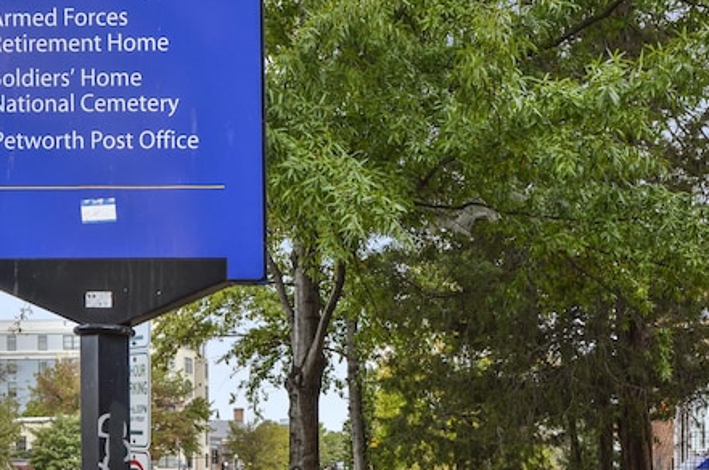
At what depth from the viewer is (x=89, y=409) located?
5.19 meters

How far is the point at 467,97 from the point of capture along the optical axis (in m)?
12.9

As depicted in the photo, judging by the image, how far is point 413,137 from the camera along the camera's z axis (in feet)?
43.9

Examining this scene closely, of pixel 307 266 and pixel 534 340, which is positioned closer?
pixel 307 266

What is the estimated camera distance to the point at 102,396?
17.0ft

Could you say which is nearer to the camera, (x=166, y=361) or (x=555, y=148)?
(x=555, y=148)

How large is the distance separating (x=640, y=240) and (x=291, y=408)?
21.7 feet

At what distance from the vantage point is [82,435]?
16.9ft

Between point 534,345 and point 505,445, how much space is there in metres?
3.57

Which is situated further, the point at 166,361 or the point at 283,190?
the point at 166,361

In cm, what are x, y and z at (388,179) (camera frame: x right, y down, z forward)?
(32, -52, 1333)

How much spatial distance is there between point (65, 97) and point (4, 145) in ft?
0.96

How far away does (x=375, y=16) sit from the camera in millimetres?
12315

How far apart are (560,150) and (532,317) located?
35.1 ft

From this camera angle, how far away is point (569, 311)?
23983 millimetres

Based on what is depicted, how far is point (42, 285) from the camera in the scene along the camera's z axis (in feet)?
17.3

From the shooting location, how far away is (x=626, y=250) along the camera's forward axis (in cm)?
1520

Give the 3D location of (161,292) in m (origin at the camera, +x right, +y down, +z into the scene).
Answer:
(-0.71, 0.21, 5.26)

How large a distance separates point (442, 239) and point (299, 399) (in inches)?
160

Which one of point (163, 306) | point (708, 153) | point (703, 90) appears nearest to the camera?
point (163, 306)

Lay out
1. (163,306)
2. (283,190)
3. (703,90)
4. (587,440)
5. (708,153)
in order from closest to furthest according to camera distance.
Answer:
(163,306)
(283,190)
(703,90)
(708,153)
(587,440)

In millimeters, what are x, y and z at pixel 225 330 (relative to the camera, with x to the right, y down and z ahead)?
(-3020, 2246, 33322)

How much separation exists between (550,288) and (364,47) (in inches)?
231
